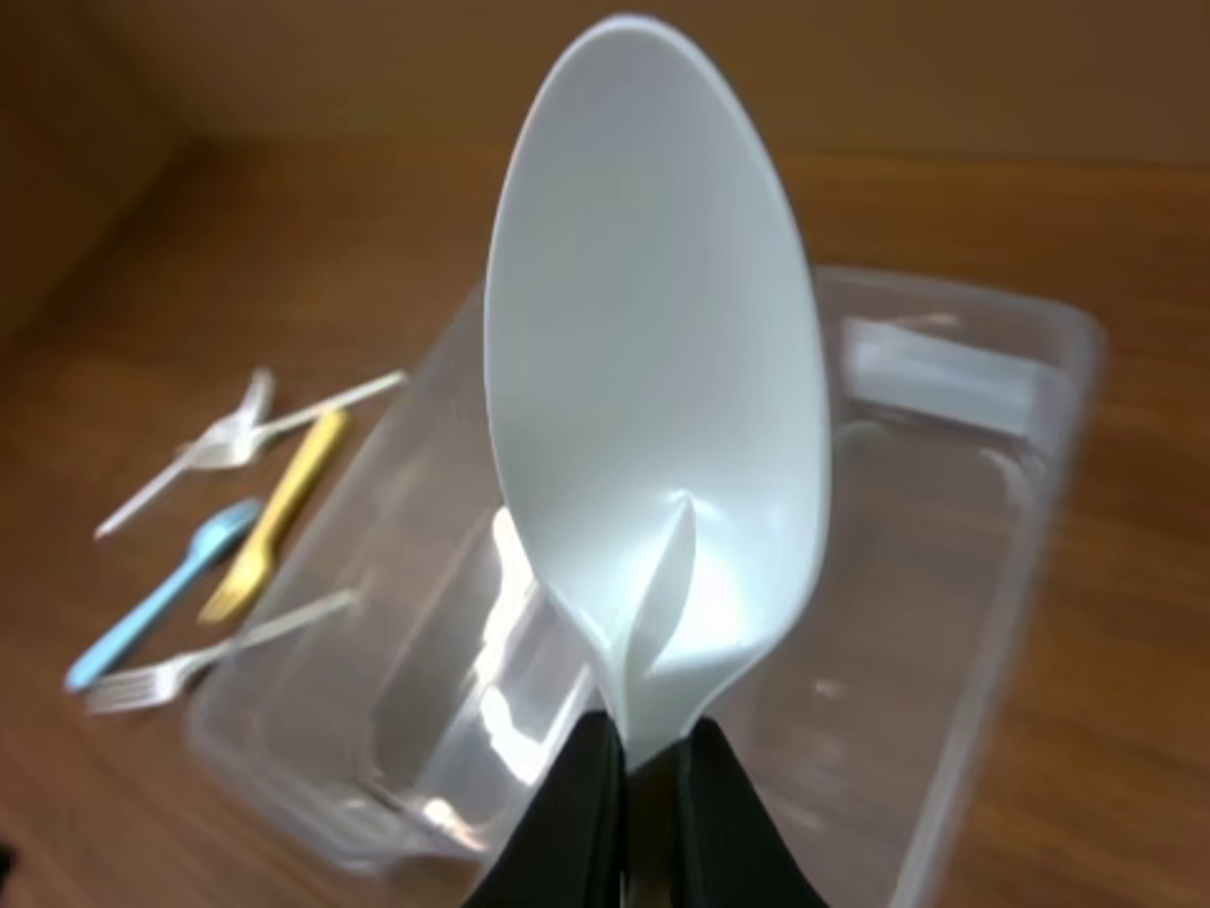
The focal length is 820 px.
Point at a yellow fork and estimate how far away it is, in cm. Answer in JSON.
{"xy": [255, 563], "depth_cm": 51.3}
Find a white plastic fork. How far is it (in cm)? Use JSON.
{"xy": [137, 689], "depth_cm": 49.7}
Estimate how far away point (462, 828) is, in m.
0.391
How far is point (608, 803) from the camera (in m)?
0.070
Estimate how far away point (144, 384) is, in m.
0.662
